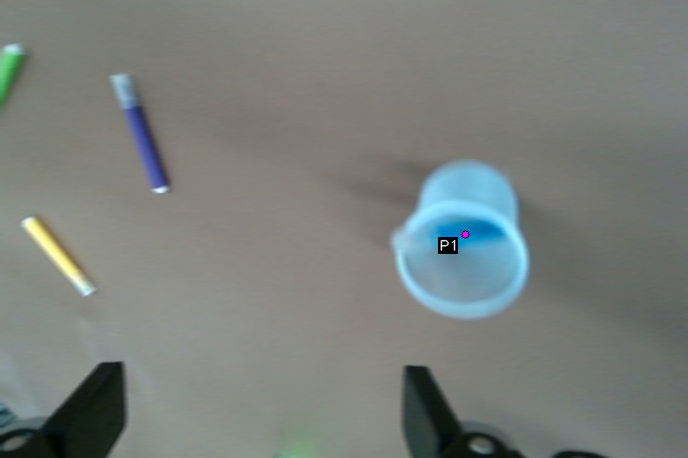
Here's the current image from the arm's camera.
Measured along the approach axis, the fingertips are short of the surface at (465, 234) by 23 centimetres.
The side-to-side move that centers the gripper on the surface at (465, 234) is 15 centimetres to the right.
